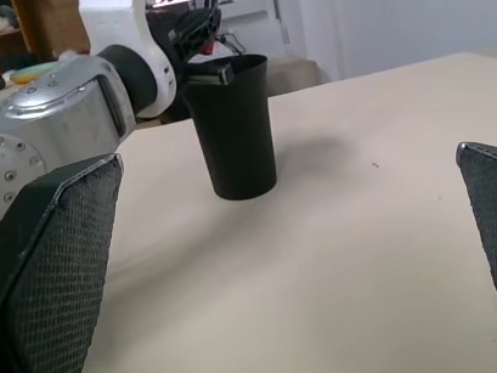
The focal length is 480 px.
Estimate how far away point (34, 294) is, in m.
0.062
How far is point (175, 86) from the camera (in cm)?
31.9
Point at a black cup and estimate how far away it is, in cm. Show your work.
Pixel: (233, 129)
Opposite edges: (196, 131), (270, 124)
Apparent size = sqrt((270 - 196)**2 + (131 - 124)**2) = 74 px
True size ~ 6.2 cm
Distance = focal length * true size / apparent size = 480 * 6.2 / 74 = 40.2 cm
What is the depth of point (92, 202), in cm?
8.4
